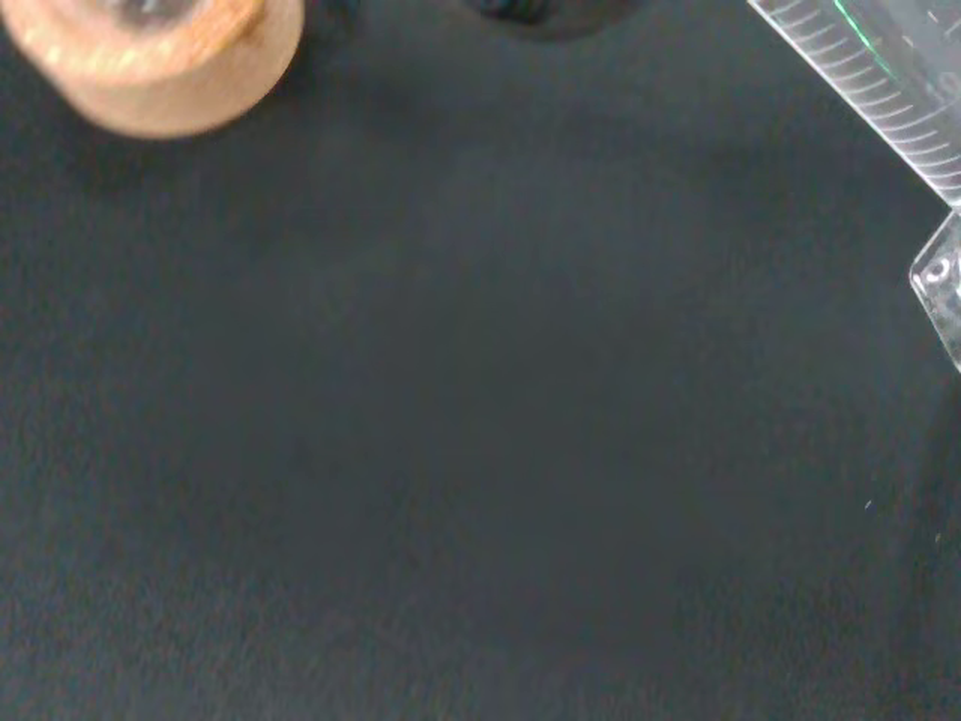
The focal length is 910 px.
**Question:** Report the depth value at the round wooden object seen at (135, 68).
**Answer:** 25.0 centimeters

